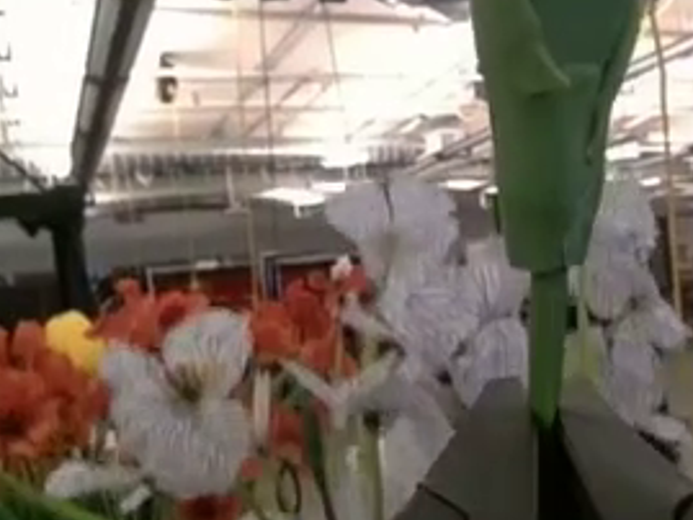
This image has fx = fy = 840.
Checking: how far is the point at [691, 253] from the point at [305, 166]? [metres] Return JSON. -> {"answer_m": 2.30}
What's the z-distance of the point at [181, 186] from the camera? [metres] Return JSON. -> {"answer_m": 4.75}
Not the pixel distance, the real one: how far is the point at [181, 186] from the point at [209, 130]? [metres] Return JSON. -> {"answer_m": 0.35}
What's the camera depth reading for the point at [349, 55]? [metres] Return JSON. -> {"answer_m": 4.70}
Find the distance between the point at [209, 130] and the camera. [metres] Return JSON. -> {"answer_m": 4.73}
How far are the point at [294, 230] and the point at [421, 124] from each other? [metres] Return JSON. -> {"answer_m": 0.92}
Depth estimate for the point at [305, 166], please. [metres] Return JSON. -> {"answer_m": 4.72}
